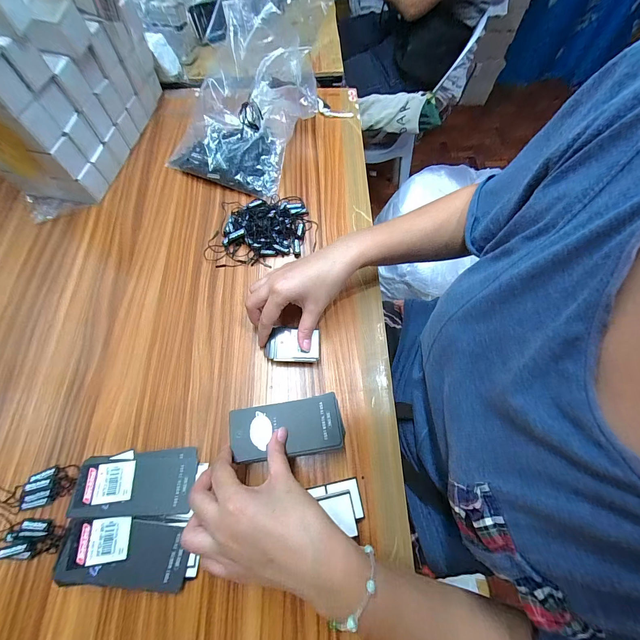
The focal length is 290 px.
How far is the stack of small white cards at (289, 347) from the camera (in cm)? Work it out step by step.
Edge pixels: (265, 345), (320, 347)
Real span ≈ 6.5 cm
Span in pixels = sqrt((320 - 265)^2 + (347 - 345)^2) = 55 px
Depth = focal length * real span / span in pixels = 290 * 6.5 / 55 = 34.3 cm
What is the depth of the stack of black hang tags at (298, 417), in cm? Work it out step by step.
Edge pixels: (229, 440), (342, 420)
Real span ≈ 12.1 cm
Span in pixels = sqrt((342 - 229)^2 + (440 - 420)^2) = 115 px
Depth = focal length * real span / span in pixels = 290 * 12.1 / 115 = 30.5 cm
